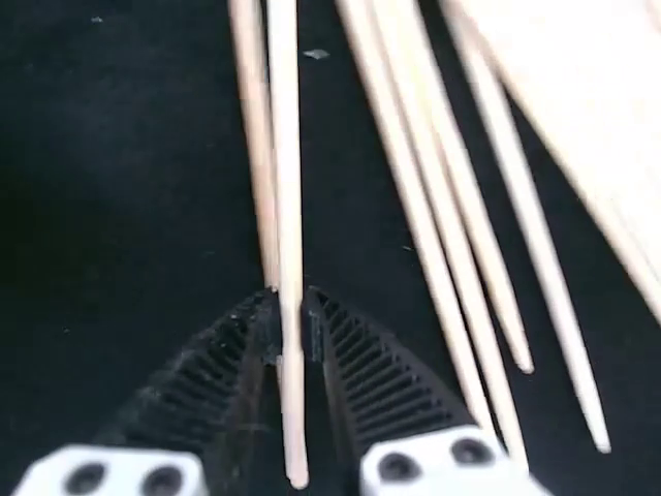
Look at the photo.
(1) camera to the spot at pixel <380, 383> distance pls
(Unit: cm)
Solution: 9.6 centimeters
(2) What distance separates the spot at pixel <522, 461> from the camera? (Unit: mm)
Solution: 150 millimeters
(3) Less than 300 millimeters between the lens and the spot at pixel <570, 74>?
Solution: yep
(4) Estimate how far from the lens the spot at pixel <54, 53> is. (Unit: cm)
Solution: 11.9 centimeters
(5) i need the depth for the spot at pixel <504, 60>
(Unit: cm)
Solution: 12.3 centimeters
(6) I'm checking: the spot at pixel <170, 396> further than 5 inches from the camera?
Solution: nope
